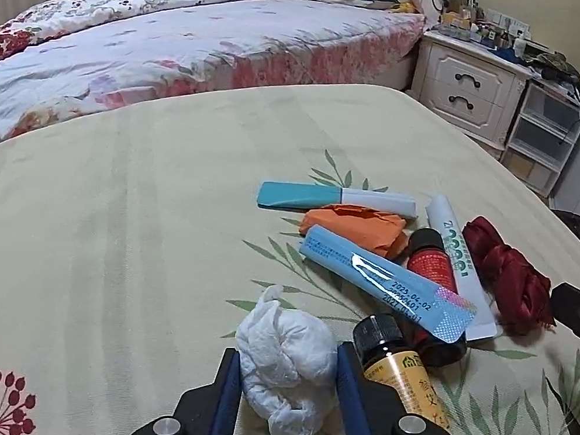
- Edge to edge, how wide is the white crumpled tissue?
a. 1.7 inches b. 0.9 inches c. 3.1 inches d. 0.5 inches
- a. 1.7 inches
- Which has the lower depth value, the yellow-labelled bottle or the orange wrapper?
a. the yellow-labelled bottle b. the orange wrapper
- a. the yellow-labelled bottle
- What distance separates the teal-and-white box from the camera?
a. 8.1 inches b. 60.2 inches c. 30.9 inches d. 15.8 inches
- a. 8.1 inches
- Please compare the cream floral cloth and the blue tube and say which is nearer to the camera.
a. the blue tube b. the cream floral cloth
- a. the blue tube
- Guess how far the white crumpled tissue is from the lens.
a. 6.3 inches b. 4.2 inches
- b. 4.2 inches
